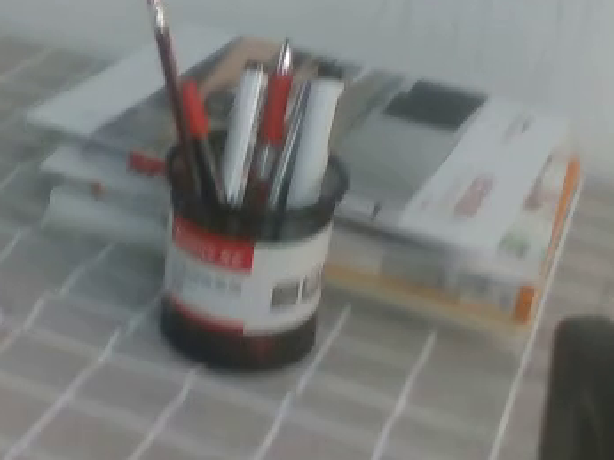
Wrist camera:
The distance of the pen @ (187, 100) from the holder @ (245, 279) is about 0.092 m.
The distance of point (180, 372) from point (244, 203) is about 0.092 m.
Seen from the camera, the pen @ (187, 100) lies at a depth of 0.515 m.
